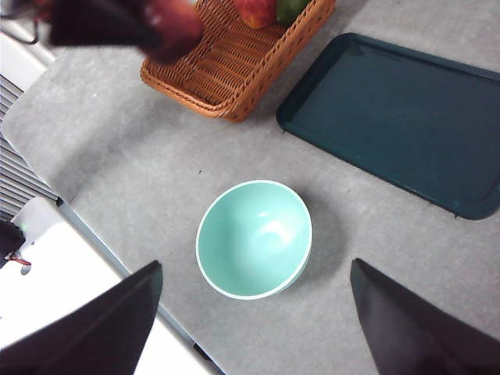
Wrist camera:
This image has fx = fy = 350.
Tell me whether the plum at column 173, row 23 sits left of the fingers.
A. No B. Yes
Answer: B
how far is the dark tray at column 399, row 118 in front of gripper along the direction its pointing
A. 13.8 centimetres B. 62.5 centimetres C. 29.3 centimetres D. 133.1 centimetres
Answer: C
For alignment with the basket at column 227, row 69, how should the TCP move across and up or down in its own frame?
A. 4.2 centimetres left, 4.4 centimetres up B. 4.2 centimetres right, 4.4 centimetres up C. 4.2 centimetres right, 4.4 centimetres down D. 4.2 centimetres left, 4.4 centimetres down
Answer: A
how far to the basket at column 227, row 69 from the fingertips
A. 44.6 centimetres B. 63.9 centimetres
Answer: A
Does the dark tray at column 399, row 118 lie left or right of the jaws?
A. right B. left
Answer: A
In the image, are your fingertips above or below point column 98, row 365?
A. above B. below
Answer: A
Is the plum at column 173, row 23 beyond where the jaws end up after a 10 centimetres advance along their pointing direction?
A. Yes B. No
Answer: A
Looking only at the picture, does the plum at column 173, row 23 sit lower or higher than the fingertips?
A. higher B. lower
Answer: A
